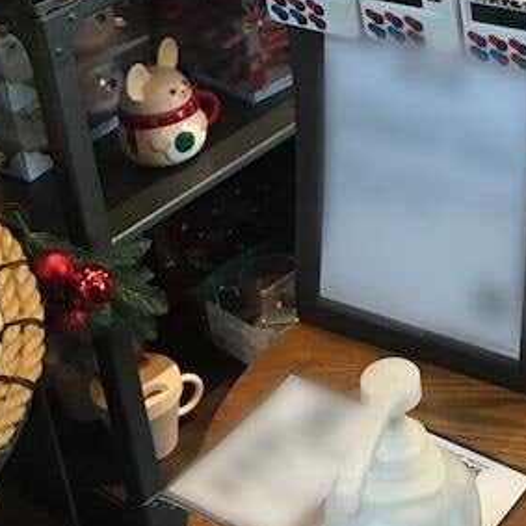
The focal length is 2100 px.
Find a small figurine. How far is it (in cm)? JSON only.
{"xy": [164, 112], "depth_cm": 174.0}
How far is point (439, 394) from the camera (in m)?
1.257
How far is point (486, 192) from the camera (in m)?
1.217
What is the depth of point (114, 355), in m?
1.696
